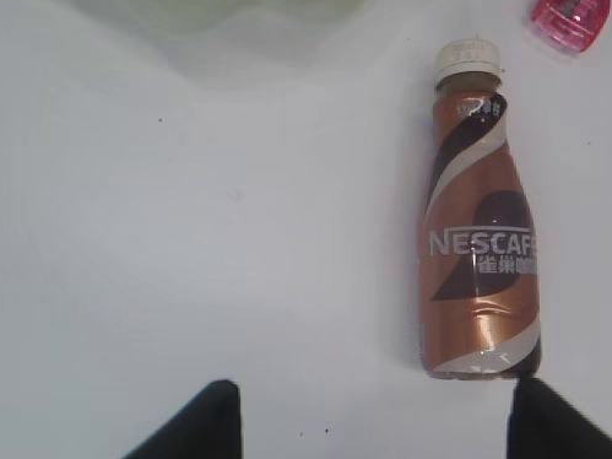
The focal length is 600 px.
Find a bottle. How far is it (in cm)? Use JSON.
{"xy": [477, 237], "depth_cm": 27.2}
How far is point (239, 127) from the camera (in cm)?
31.4
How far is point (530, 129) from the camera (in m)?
0.339
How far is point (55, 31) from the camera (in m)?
0.303
